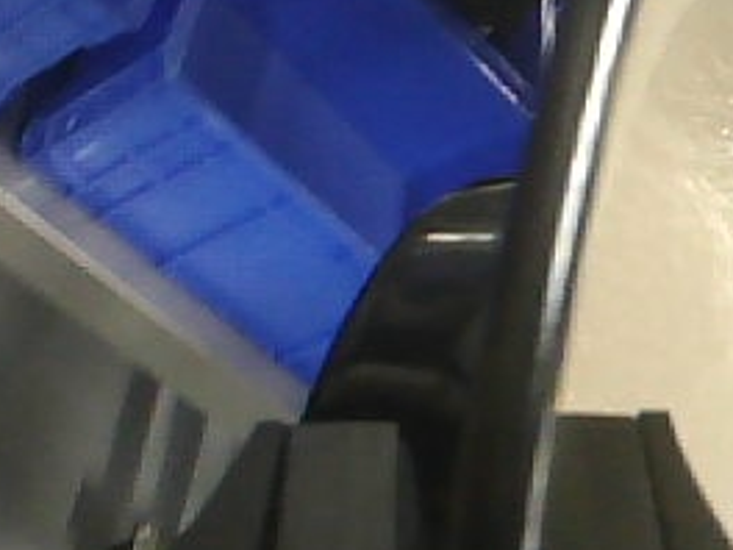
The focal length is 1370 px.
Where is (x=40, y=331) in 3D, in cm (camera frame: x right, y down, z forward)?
(-33.7, 5.7, 146.6)

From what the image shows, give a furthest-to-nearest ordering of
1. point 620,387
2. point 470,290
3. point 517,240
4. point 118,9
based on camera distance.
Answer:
point 118,9 → point 620,387 → point 470,290 → point 517,240

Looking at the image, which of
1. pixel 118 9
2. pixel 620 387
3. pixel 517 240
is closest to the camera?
pixel 517 240

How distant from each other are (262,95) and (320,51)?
9.4 cm

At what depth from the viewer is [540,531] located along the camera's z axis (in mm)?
94

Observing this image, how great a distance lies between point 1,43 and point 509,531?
2.888 ft

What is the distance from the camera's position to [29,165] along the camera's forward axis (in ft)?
3.197

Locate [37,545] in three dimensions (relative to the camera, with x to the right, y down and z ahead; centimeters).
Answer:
(-31.3, 25.8, 137.0)

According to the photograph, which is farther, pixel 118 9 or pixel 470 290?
pixel 118 9

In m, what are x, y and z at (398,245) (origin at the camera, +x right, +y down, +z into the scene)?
(0.003, -0.003, 0.145)

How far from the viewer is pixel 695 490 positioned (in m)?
0.103

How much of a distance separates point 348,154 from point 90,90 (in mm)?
316

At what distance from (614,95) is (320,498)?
37 millimetres

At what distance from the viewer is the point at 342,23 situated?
3.815 feet

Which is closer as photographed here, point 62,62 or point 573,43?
point 573,43

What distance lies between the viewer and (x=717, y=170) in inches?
7.58

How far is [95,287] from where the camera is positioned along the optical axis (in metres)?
1.009

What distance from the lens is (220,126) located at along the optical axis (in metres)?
0.928

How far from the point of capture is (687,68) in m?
0.179

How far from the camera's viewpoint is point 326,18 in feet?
3.809

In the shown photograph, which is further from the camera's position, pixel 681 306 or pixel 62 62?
pixel 62 62

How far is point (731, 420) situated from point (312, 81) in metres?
1.023
